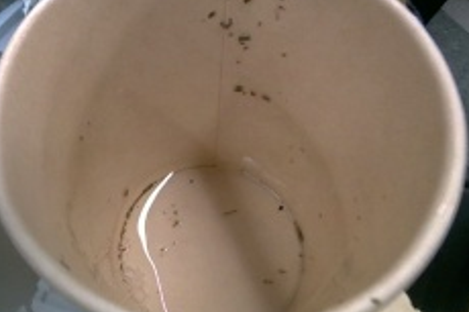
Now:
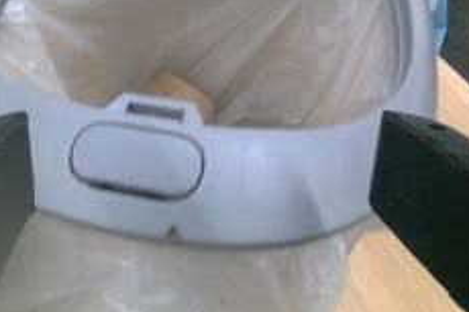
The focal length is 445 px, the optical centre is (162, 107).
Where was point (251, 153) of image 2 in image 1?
out of view
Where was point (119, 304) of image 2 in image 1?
out of view
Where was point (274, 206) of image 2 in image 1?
out of view
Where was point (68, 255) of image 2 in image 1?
out of view
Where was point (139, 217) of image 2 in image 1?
out of view
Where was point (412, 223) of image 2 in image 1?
on the gripper
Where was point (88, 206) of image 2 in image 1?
out of view
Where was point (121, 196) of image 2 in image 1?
out of view
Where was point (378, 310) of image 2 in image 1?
out of view
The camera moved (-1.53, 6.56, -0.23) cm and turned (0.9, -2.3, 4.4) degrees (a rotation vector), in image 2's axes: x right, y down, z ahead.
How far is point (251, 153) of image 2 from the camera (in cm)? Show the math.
Match in image 1: out of view, so can't triangulate
Estimated depth ≈ 13.3 cm
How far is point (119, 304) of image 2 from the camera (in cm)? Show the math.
Match in image 1: out of view, so can't triangulate
Estimated depth ≈ 15.6 cm
